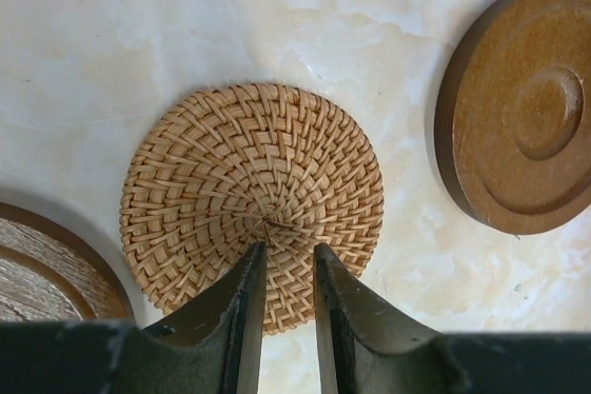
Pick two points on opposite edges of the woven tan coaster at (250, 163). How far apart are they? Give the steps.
Physical size ~ 9.7 cm
Edges: (126, 181), (379, 228)
Apparent size = sqrt((379 - 126)**2 + (228 - 181)**2) = 257 px
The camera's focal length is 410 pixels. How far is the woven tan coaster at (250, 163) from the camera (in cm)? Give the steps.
Depth = focal length * physical size / apparent size = 410 * 9.7 / 257 = 15.5 cm
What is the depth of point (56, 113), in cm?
12.6
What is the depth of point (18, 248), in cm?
12.4
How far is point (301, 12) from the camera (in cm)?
14.1
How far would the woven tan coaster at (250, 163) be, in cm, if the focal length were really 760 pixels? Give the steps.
Depth = focal length * physical size / apparent size = 760 * 9.7 / 257 = 28.7 cm
